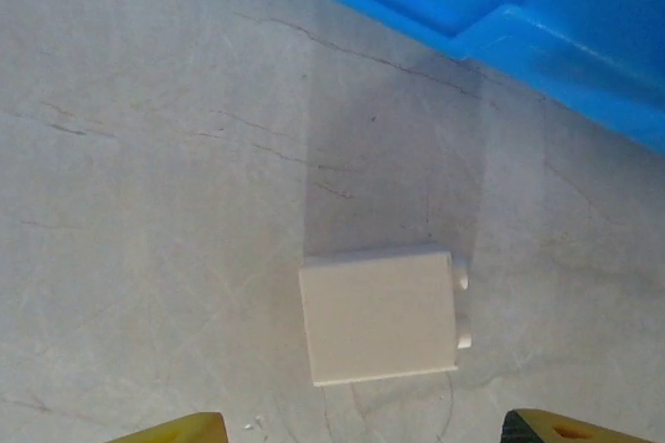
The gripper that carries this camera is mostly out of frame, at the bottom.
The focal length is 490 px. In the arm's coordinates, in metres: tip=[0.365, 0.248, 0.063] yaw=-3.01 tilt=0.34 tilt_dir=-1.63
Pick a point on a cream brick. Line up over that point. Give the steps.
Cream brick: at (383, 314)
Going straight down, the gripper lands at: (355, 374)
Error right in the image ≈ 0.007 m
Error up in the image ≈ 0.016 m
Image right, in the arm's axes = (cos(yaw), sin(yaw)) = (cos(-3.01), sin(-3.01)) = (-0.991, -0.131)
Image up, in the arm's axes = (-sin(yaw), cos(yaw)) = (0.131, -0.991)
Move = error right × image right + error up × image up = 0.007 × (-0.991, -0.131) + 0.016 × (0.131, -0.991) = (-0.005, -0.017) m
Target = tip + move = (0.365, 0.248) + (-0.005, -0.017) = (0.360, 0.231) m
Distance to move = √((-0.005)² + (-0.017)²) = 0.018 m
Lined up already (within 0.02 m)? 0.018 < 0.02, so yes
